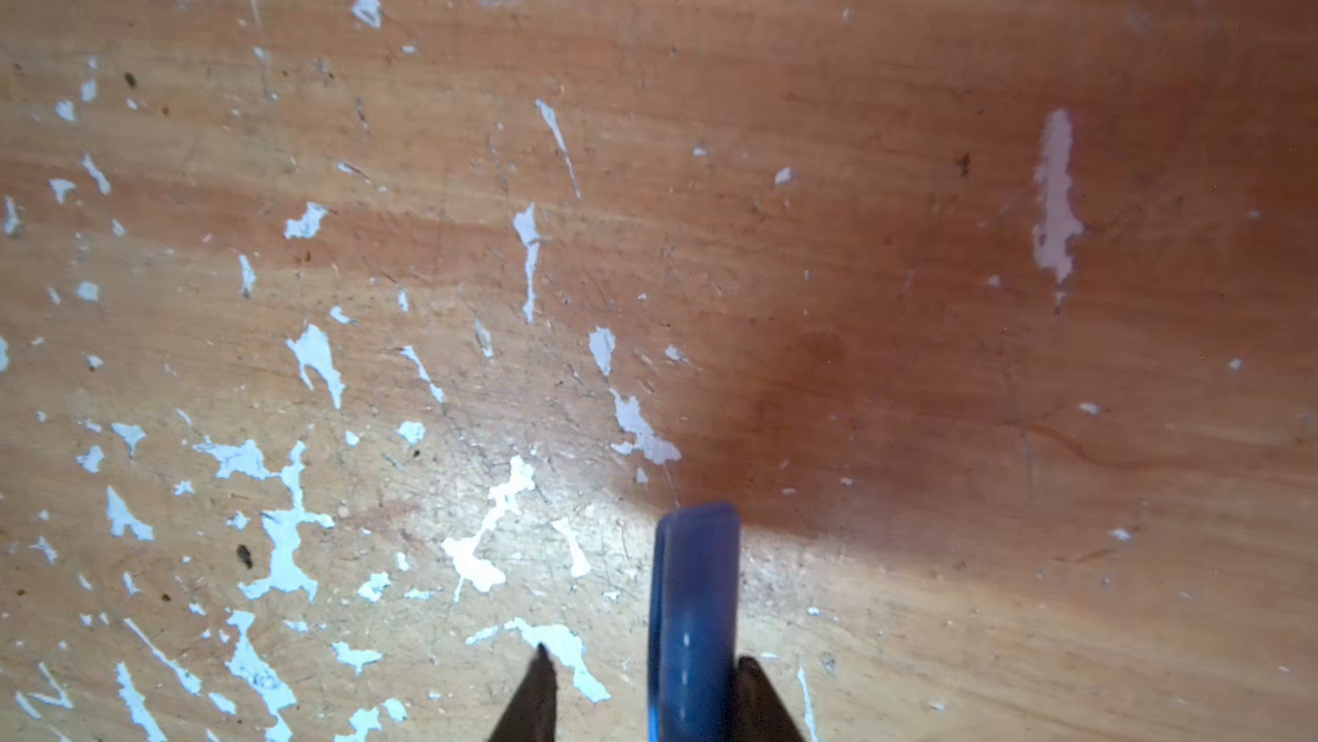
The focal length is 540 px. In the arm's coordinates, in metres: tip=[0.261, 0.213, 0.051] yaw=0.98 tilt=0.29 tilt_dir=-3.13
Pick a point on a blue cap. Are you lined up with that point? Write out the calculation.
Blue cap: pixel (695, 665)
Going straight down, the gripper lands at: (637, 687)
Error right in the picture: about 0.010 m
Error up in the picture: about 0.012 m
Picture right, in the arm's axes = (cos(yaw), sin(yaw)) = (cos(0.98), sin(0.98)) = (0.557, 0.830)
Picture up, in the arm's axes = (-sin(yaw), cos(yaw)) = (-0.830, 0.557)
Move = error right * picture right + error up * picture up = 0.010 * (0.557, 0.830) + 0.012 * (-0.830, 0.557) = (-0.004, 0.015) m
Goal = tip + move = (0.261, 0.213) + (-0.004, 0.015) = (0.257, 0.228) m
Distance to move = sqrt((-0.004)^2 + 0.015^2) = 0.016 m
Lined up (within 0.02 m)? 0.016 < 0.02, so yes
